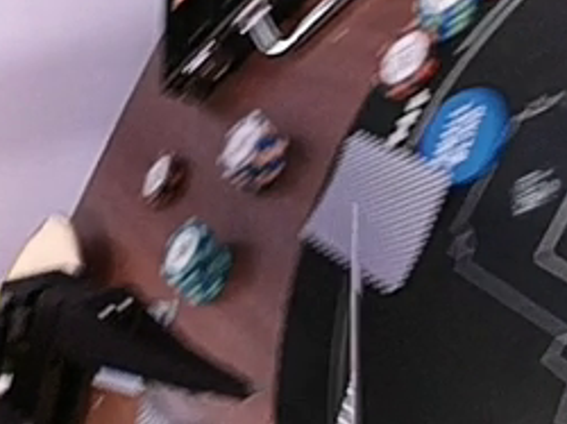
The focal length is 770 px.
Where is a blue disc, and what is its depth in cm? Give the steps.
Position in the image: (461, 139)
Edge pixels: (438, 167), (501, 98)
Size in pixels = sqrt((501 - 438)**2 + (167 - 98)**2) = 93 px
True size ~ 4.4 cm
Distance from the camera = focal length * true size / size in pixels = 770 * 4.4 / 93 = 36.4 cm
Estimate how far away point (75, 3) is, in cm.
70.1
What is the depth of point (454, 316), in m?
0.328
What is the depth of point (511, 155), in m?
0.340
